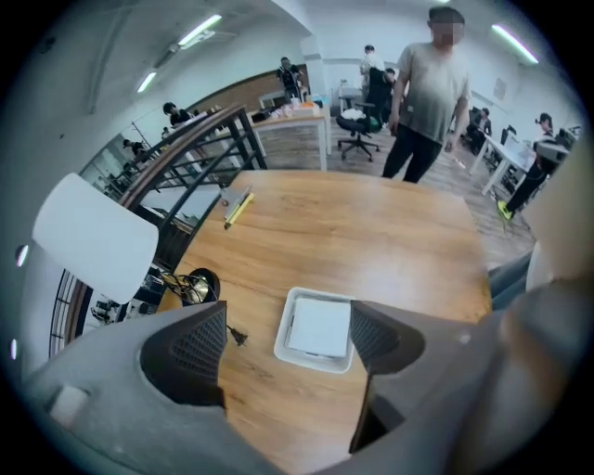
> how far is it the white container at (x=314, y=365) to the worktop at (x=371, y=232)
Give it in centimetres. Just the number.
33.1
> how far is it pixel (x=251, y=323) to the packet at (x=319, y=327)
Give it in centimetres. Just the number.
16.4
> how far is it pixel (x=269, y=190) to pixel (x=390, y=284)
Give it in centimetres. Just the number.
47.9
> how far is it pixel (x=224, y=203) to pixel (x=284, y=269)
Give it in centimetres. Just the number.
37.1
